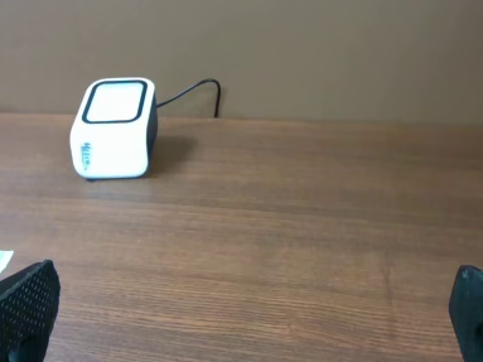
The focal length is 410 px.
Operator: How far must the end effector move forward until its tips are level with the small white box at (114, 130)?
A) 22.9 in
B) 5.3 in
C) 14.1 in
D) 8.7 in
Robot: C
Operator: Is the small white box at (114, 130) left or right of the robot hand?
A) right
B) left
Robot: B
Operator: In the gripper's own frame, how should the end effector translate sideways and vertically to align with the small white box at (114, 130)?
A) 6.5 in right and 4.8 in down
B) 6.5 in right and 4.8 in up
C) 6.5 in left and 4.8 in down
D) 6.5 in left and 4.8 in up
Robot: C
